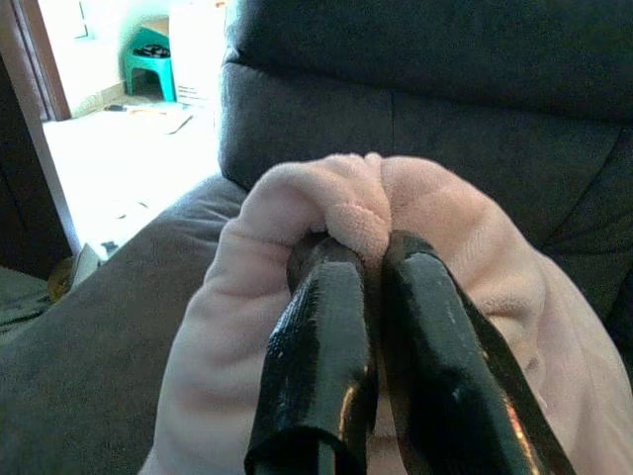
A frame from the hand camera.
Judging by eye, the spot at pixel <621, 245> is 58.4 cm from the camera.
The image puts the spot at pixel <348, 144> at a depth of 56.5 cm.
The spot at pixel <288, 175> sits 10.4 cm from the camera.
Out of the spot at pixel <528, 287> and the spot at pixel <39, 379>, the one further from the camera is the spot at pixel <39, 379>.
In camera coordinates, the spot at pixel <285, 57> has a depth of 56.9 cm.
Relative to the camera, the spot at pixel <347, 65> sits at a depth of 55.5 cm.
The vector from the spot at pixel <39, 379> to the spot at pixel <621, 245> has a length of 73.6 cm.
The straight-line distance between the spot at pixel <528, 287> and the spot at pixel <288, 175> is 7.4 cm.
